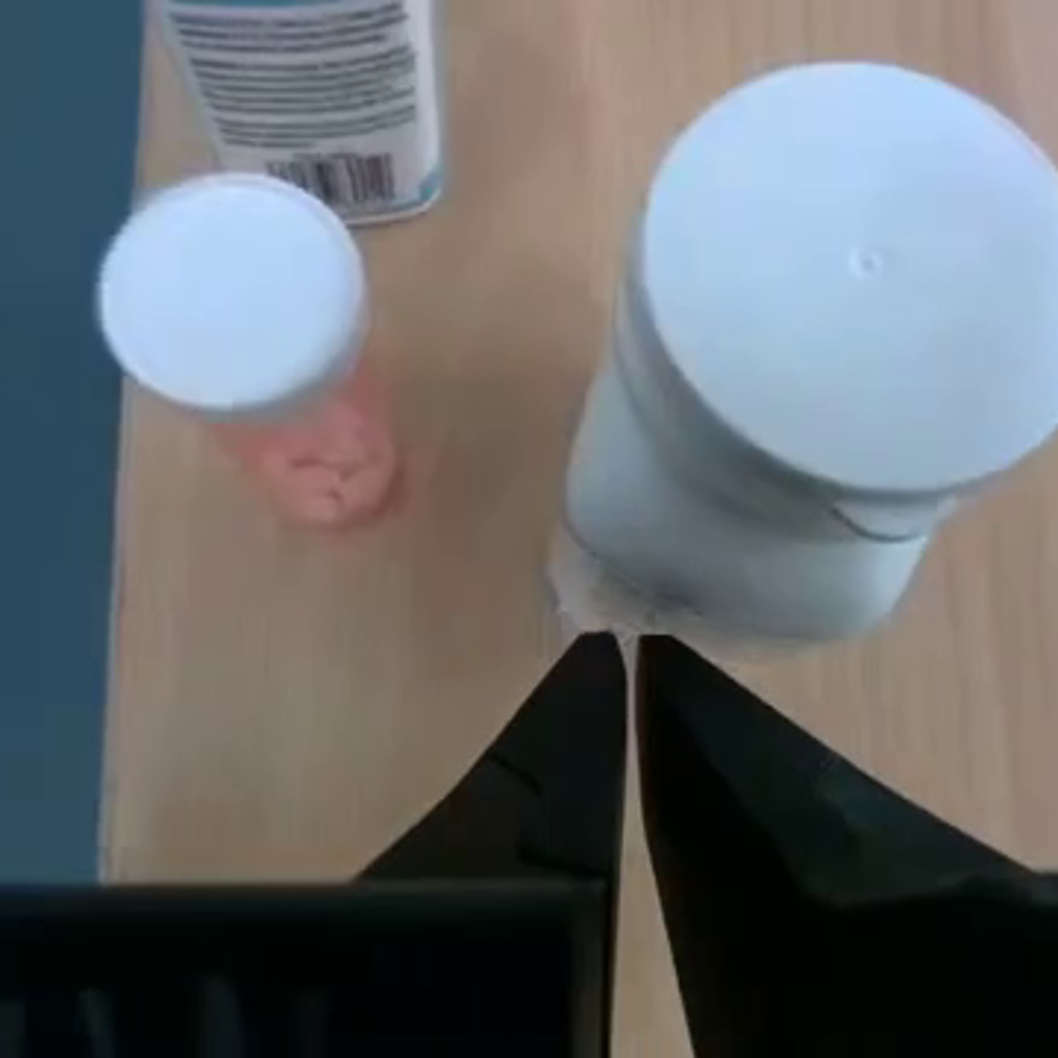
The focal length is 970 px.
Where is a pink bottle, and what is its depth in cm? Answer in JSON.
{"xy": [230, 283], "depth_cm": 9.7}
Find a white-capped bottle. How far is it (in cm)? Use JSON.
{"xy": [310, 72], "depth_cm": 12.8}
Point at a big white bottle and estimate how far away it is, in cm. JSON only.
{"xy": [859, 312], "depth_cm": 7.6}
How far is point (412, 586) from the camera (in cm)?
15.2
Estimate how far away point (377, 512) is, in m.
0.155
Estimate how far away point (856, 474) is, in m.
0.073
